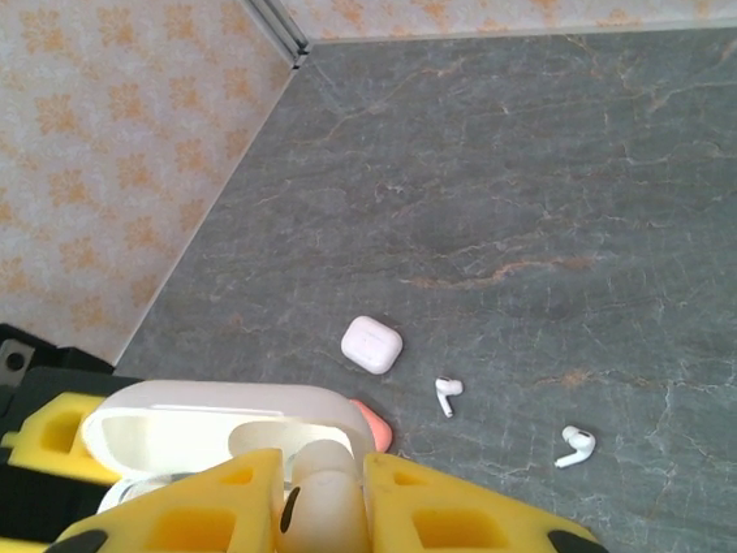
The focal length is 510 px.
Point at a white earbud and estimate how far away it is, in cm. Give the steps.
Position in the image: (582, 440)
Edges: (573, 463), (581, 429)
Size in the image = √((581 − 573)² + (463 − 429)²) = 35 px
Physical size ≈ 2.5 cm
Depth = focal length × physical size / size in the image = 510 × 2.5 / 35 = 36.4 cm
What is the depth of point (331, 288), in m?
0.560
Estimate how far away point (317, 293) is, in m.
0.568
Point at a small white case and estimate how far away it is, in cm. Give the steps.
Position in the image: (370, 342)
Edges: (359, 364), (383, 324)
Size in the image = √((383 − 359)² + (364 − 324)²) = 47 px
Physical size ≈ 4.4 cm
Depth = focal length × physical size / size in the image = 510 × 4.4 / 47 = 47.7 cm
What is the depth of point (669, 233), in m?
0.394
